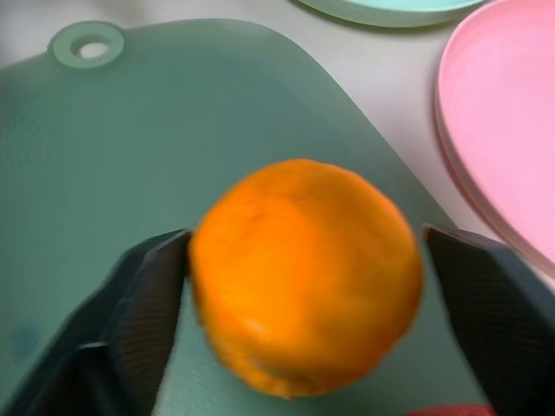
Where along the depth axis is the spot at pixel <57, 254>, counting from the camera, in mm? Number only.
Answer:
135
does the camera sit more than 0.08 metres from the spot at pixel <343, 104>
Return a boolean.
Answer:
true
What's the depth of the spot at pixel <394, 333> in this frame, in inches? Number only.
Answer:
3.0
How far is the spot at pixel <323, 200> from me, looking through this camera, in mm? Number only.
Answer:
84
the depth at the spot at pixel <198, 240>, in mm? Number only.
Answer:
85
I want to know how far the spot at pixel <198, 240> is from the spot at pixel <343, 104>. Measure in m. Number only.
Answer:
0.131
